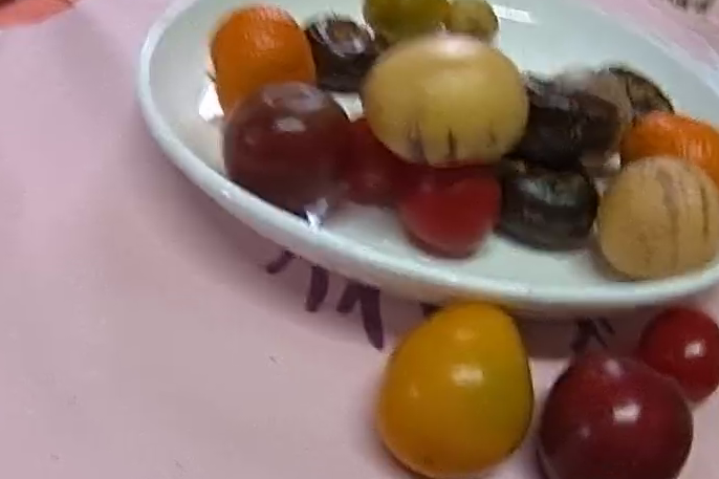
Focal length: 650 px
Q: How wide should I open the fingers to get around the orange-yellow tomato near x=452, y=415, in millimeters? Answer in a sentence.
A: The true width of the orange-yellow tomato near x=452, y=415 is 38 millimeters.
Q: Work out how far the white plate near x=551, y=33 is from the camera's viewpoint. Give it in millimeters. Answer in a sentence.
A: The depth of the white plate near x=551, y=33 is 303 millimeters.
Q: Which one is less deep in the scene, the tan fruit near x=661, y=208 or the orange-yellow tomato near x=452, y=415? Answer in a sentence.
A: Of the tan fruit near x=661, y=208 and the orange-yellow tomato near x=452, y=415, the shallower in depth is the orange-yellow tomato.
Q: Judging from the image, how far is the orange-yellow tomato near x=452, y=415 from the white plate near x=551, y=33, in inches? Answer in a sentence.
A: The straight-line distance between the orange-yellow tomato near x=452, y=415 and the white plate near x=551, y=33 is 10.0 inches.
